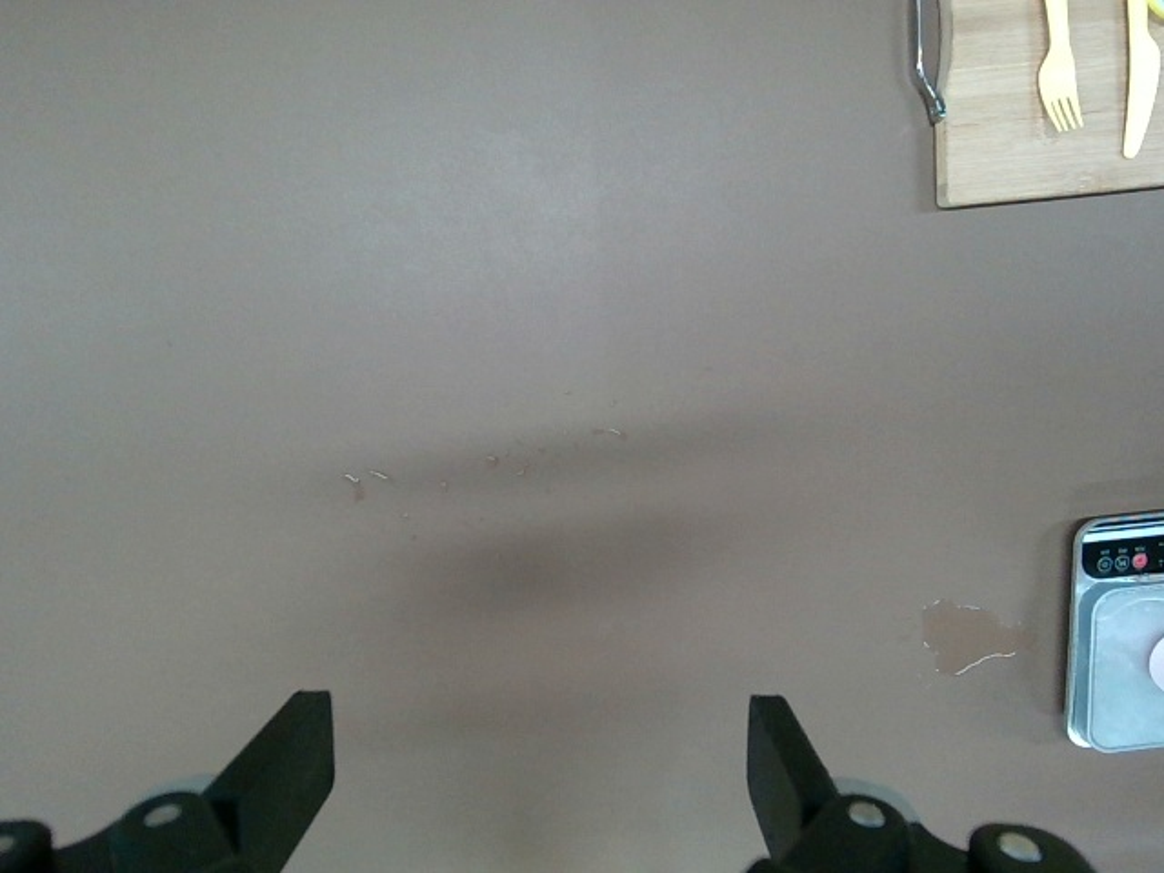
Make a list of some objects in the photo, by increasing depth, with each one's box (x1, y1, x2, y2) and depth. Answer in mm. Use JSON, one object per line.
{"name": "wooden tray", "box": [935, 0, 1164, 207], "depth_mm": 515}
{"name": "silver digital kitchen scale", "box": [1066, 511, 1164, 753], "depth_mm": 566}

